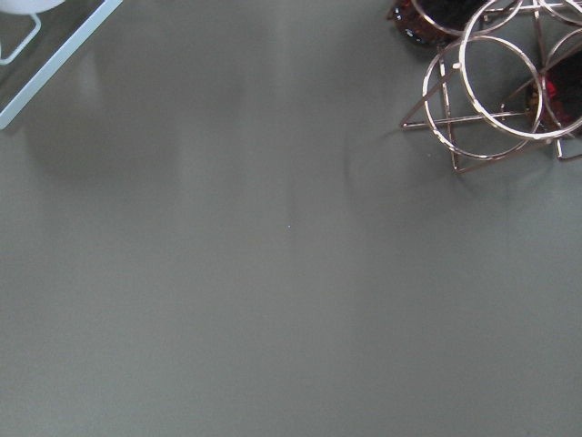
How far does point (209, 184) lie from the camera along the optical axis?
13.66 inches

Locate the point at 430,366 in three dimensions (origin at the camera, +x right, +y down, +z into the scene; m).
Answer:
(0.114, 0.119, 0.347)

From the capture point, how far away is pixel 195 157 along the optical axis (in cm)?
34.8

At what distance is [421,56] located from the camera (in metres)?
0.358

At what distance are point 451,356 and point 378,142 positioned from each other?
187 mm

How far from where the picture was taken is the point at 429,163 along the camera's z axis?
354mm

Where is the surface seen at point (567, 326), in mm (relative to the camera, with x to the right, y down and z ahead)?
(231, 88, 352)

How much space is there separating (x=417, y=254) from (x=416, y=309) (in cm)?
4.5

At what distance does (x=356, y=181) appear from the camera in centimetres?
35.1

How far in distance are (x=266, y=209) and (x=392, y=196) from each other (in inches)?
4.13

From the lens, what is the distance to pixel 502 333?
0.350m

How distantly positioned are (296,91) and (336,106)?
0.036 metres

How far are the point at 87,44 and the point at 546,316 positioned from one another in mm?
443

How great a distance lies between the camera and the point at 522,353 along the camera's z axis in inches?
13.78

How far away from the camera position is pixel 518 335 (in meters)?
0.350

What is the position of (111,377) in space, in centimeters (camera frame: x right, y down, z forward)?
(-14.4, 12.5, 33.7)

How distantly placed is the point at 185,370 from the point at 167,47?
0.265 m

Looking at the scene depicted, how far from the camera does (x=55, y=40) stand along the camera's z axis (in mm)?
345
